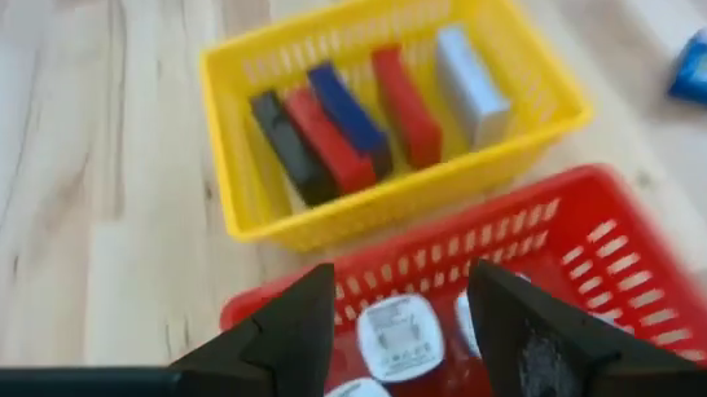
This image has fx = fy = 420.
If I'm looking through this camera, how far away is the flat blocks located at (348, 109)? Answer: Approx. 8.3 inches.
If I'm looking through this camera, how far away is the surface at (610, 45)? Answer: Approx. 9.8 inches.
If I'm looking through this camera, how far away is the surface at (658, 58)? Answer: Approx. 9.4 inches.
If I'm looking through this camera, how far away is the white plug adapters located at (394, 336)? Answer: Approx. 6.1 inches.
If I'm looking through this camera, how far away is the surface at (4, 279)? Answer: Approx. 9.5 inches.
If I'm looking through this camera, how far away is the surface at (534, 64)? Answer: Approx. 7.3 inches.
